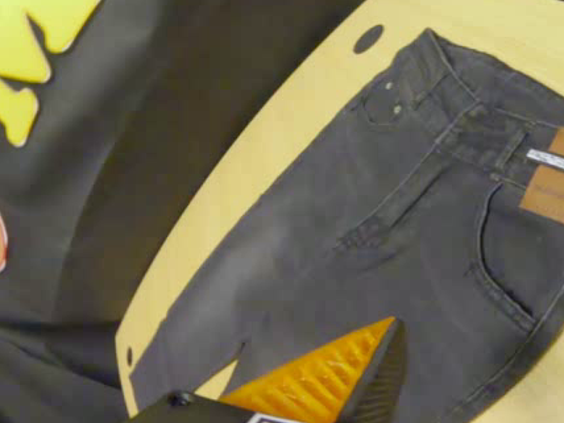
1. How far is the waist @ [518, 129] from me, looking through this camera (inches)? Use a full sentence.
Looking through the camera, the waist @ [518, 129] is about 9.9 in away.
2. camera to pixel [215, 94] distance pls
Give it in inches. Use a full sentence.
Pixel [215, 94] appears at a camera distance of 26.3 in.
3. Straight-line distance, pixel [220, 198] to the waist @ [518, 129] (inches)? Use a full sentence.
The 3D distance between pixel [220, 198] and the waist @ [518, 129] comes to 19.8 in.
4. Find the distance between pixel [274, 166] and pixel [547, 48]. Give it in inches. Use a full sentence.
Pixel [274, 166] and pixel [547, 48] sit about 15.1 in from each other.
